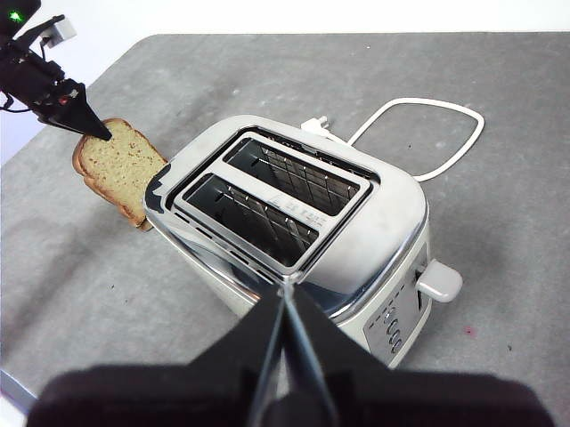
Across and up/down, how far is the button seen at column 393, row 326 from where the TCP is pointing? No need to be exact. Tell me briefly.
Approximately 8 cm to the right and 13 cm down.
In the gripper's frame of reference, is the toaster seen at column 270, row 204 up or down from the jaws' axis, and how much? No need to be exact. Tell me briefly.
Move 4 cm down.
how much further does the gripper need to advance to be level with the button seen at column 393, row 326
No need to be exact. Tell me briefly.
The button seen at column 393, row 326 is 15 cm ahead.
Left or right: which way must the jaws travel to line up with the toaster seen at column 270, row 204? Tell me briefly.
From what I can see, left.
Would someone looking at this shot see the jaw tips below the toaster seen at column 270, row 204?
Yes.
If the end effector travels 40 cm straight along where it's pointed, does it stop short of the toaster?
no
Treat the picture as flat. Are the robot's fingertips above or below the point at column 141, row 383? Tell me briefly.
The robot's fingertips appear above the point at column 141, row 383 in the picture.
